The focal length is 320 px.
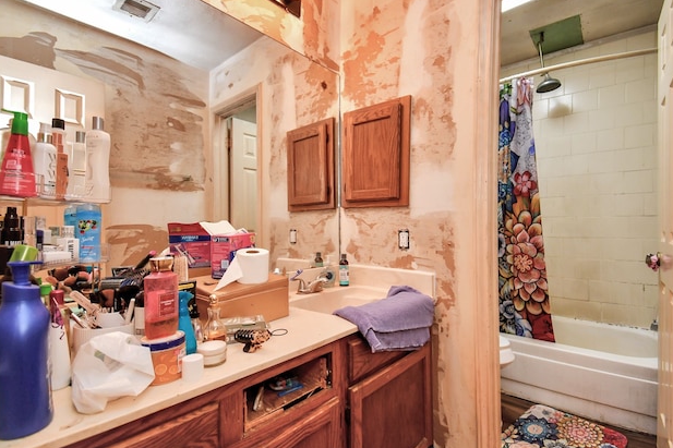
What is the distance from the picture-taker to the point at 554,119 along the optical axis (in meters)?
2.66

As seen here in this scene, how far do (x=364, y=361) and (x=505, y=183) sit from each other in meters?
1.73

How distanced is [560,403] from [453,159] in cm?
166

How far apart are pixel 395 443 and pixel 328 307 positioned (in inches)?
23.9

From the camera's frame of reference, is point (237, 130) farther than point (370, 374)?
Yes

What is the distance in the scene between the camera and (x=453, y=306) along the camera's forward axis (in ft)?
4.64

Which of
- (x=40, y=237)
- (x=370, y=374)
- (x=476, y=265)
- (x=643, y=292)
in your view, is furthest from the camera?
(x=643, y=292)

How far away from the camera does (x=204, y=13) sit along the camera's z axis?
49.4 inches

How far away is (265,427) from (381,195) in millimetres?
1131

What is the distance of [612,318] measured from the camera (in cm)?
243

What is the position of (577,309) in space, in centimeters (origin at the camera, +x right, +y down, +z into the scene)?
(193, 68, 257)

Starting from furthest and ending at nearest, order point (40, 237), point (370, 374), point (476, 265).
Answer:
point (476, 265) → point (370, 374) → point (40, 237)

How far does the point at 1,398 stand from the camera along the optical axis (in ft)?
1.65

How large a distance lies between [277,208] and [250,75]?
0.62 metres

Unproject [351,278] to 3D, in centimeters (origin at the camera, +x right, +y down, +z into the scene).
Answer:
(8, 30, 175)

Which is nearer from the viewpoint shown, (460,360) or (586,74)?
(460,360)

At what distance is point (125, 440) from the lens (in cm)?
58

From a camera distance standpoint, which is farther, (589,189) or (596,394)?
(589,189)

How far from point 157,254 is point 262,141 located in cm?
71

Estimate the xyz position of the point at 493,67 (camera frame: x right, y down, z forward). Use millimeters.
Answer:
(656, -656, 1334)

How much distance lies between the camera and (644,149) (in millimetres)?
2303

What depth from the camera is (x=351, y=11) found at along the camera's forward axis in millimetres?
1785

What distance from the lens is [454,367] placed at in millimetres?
1414
